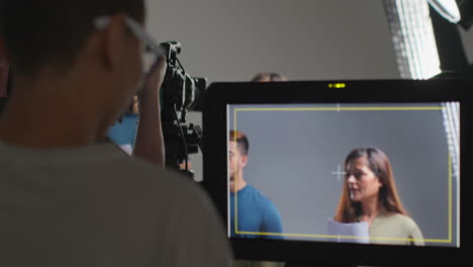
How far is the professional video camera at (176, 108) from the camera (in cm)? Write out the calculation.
Edge pixels: (179, 42), (179, 171)
Actual size ≈ 25.8 cm
Size in the image = 171 − 42 = 129 px
Focal length ≈ 1130 px
Depth = focal length × actual size ÷ size in the image = 1130 × 25.8 ÷ 129 = 226.0 cm
